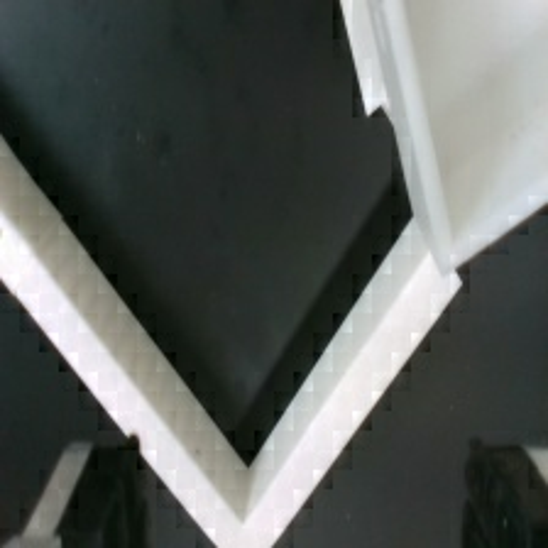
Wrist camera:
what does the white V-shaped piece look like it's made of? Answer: It looks like white plastic, though painted wood or metal is possible.
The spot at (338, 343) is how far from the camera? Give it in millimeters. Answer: 240 mm
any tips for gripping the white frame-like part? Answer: Pinch it across one of its straight bars, away from the spot where the other white part touches it.
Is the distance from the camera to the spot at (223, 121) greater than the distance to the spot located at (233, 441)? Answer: no
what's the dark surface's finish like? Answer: Mostly plain and smooth, with a few faint specks
